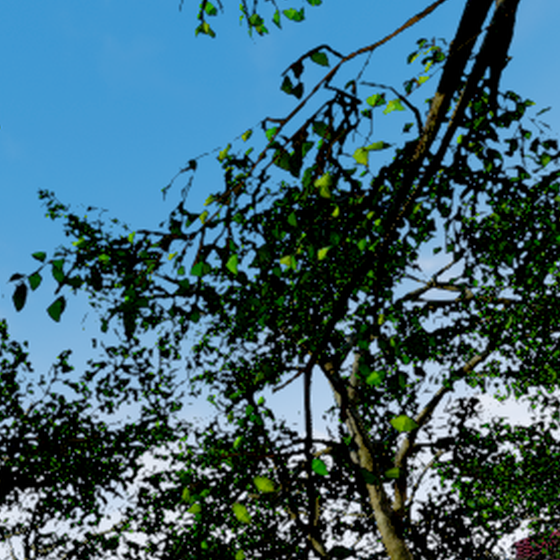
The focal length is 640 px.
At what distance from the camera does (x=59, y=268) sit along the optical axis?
9.30 ft

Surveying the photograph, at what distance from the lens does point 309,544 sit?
314 centimetres

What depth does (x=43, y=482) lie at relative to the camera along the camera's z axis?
41.1ft

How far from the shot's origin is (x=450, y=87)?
394cm

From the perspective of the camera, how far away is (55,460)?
39.8ft

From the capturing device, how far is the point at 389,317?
209 inches

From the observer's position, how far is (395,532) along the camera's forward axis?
95.2 ft

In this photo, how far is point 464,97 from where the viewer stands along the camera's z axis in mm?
3268
